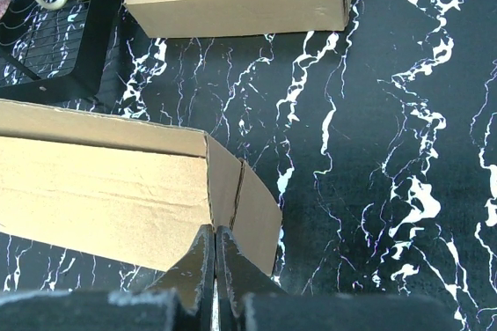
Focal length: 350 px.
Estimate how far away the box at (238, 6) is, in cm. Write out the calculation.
Real span ~ 26.1 cm
Endpoints: (126, 6), (349, 6)
Span in pixels = 349 - 126 = 223 px
Depth = focal length * real span / span in pixels = 350 * 26.1 / 223 = 41.0 cm
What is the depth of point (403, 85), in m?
0.332
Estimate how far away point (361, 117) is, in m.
0.340
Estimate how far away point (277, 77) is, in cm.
38.6
